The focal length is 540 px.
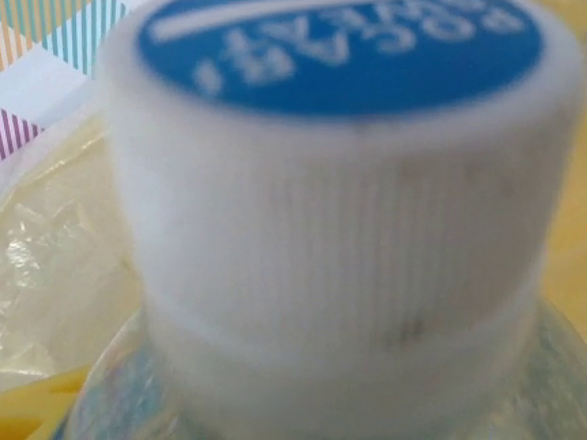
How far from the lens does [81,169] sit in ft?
1.817

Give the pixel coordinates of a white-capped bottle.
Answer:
(337, 124)

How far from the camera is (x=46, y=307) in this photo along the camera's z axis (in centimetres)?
48.3

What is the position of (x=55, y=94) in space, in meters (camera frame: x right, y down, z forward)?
(-0.251, -0.133, 0.572)

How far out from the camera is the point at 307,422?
0.209ft

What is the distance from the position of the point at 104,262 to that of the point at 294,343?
45.8 cm

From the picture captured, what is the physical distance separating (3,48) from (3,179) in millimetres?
160

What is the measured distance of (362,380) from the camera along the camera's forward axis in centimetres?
6.2

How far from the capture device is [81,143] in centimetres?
56.7

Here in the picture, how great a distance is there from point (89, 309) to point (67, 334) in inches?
1.01

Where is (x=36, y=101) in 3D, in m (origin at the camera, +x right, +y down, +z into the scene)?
(-0.270, -0.125, 0.572)

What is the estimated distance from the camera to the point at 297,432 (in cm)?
6.4

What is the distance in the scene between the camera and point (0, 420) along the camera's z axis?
0.075m

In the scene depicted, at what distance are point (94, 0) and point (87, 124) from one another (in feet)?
0.433

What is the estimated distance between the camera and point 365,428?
6.4 centimetres
